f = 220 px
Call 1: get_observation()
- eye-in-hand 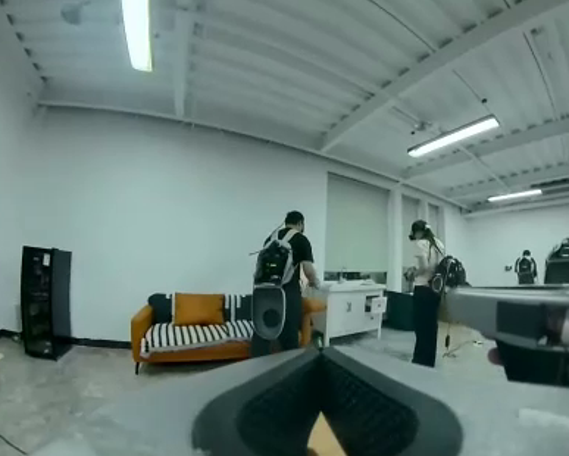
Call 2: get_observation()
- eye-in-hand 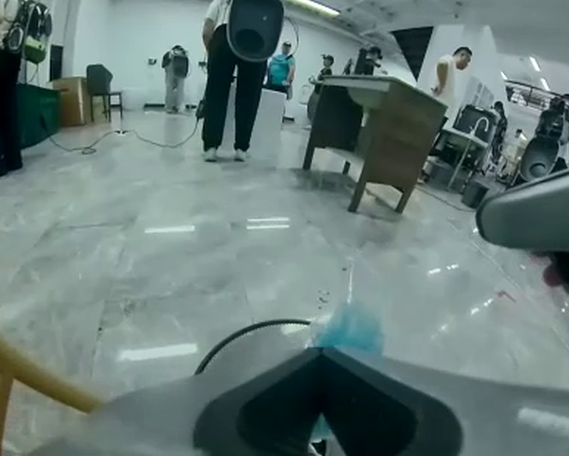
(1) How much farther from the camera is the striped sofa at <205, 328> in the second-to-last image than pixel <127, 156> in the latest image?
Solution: 0.51 m
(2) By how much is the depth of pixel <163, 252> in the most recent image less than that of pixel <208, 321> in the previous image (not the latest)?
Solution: 1.41 m
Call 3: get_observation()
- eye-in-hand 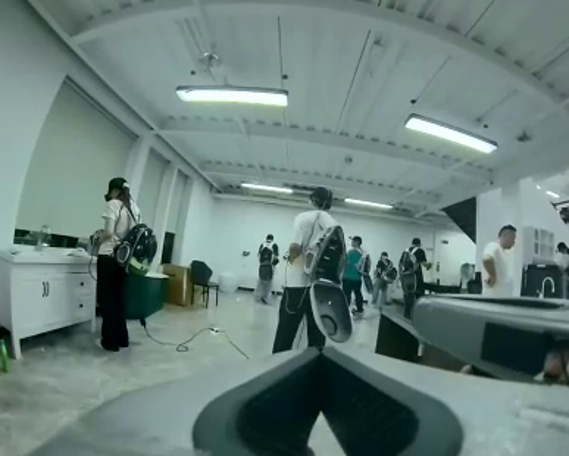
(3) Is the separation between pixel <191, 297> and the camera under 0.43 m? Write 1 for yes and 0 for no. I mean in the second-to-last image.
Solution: 0
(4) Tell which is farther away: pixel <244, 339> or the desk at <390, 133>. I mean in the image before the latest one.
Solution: the desk at <390, 133>
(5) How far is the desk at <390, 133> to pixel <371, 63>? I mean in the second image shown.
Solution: about 0.51 m
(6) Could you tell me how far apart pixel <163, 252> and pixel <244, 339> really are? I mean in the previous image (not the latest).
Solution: about 0.42 m
